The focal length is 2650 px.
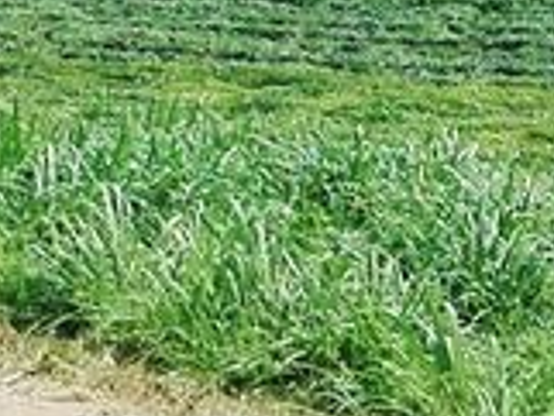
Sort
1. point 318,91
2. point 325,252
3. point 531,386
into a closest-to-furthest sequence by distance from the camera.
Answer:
point 531,386 → point 325,252 → point 318,91

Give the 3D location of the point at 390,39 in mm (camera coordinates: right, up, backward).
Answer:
(2261, 3360, -52929)

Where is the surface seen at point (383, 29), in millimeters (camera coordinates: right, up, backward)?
(2198, 3689, -54762)

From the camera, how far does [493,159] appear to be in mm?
12959

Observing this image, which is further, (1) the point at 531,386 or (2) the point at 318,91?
(2) the point at 318,91

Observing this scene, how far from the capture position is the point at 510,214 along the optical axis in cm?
1025

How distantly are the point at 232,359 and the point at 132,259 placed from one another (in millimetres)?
984

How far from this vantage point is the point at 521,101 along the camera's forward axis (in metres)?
42.3

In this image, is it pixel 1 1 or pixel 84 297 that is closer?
pixel 84 297

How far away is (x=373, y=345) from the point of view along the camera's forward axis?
8335 mm

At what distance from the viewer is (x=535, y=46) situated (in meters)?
52.2

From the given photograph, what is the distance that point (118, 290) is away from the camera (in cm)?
894

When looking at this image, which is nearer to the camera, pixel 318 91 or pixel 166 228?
pixel 166 228

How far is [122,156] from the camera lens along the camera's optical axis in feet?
35.1

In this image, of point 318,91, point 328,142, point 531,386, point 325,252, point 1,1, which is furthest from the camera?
point 1,1

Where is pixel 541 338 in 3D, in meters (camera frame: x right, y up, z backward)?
(0.88, -0.43, -8.87)

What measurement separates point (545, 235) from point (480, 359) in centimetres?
195

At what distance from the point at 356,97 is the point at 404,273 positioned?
3149 centimetres

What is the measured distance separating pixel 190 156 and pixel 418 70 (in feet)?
122

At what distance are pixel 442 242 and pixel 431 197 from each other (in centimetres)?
67

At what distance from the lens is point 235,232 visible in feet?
31.4

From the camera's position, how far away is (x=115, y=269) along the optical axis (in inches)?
358

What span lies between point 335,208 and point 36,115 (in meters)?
2.24
